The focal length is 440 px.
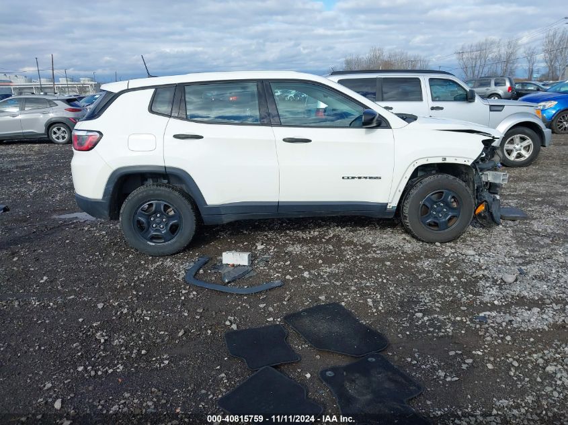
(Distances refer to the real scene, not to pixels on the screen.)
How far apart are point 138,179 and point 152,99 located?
88cm

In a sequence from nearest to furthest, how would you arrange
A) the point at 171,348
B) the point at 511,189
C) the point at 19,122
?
the point at 171,348
the point at 511,189
the point at 19,122

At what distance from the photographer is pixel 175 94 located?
466cm

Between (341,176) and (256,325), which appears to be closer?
(256,325)

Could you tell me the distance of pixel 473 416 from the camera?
8.44 ft

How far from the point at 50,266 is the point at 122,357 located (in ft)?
6.83

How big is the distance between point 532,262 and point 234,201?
3157mm

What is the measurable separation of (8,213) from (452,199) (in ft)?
20.6

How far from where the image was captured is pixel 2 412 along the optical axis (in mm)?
2660

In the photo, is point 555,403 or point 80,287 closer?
point 555,403

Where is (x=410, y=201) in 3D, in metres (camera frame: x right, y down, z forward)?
(1.40, -0.13, 4.92)

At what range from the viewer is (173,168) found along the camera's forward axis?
180 inches

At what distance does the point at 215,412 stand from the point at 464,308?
2242 millimetres

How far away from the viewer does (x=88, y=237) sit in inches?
219

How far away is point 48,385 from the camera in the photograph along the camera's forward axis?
2887 millimetres

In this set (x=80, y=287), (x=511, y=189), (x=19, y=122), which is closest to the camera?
(x=80, y=287)

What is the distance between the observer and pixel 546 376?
9.43ft

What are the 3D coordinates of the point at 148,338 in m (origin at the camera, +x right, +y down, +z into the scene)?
(-1.04, 0.96, 3.41)

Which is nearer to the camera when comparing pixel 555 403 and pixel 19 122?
pixel 555 403

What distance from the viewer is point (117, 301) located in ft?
13.0

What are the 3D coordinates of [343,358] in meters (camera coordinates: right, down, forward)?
(0.42, 1.03, 3.13)

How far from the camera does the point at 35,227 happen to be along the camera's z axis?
19.7 ft

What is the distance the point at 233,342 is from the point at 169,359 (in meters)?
0.47
